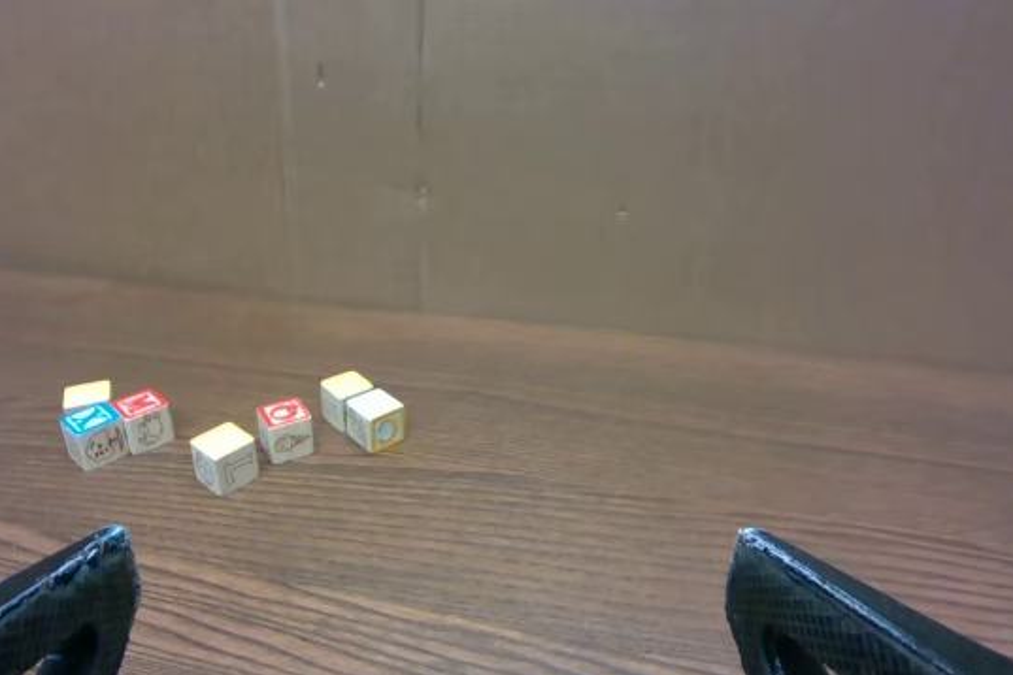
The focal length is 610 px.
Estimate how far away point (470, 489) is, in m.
0.40
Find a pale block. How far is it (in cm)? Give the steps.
Location: (221, 445)
Opposite edges: (196, 473), (254, 444)
Apparent size = √((254 − 196)² + (473 − 444)²) = 65 px
Physical size ≈ 4.1 cm
Depth = focal length × physical size ÷ apparent size = 610 × 4.1 ÷ 65 = 38.5 cm
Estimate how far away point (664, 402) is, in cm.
49.2
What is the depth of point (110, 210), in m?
0.72
